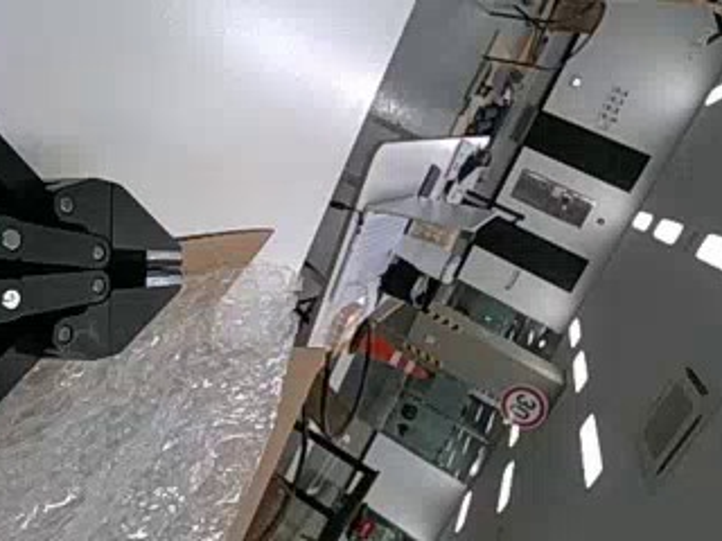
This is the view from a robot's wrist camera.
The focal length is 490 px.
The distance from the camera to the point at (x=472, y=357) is 815.0 cm.
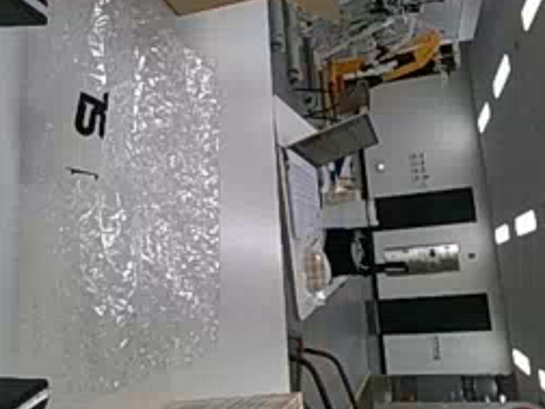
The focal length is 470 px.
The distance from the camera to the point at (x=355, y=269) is 168.7 cm.
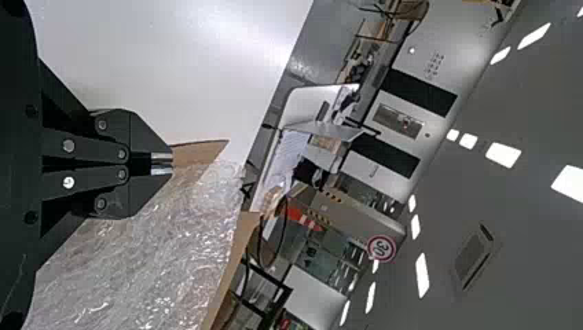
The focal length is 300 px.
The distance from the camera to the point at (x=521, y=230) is 310.1 cm.
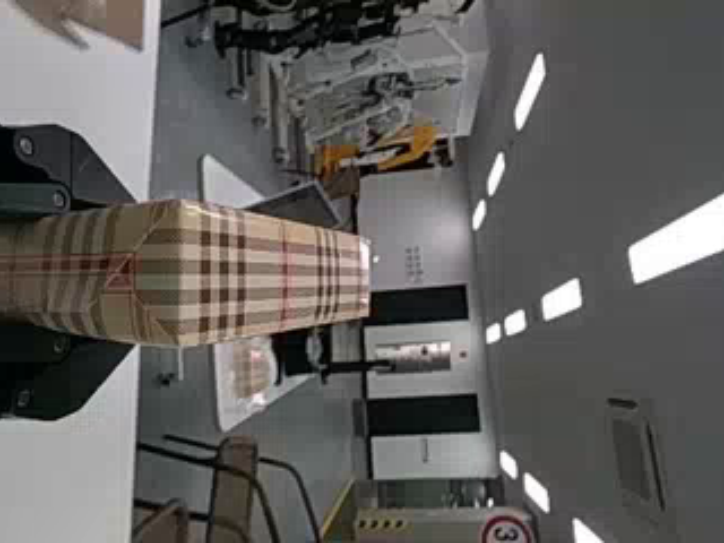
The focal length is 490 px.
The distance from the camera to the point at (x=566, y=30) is 446.1 cm.
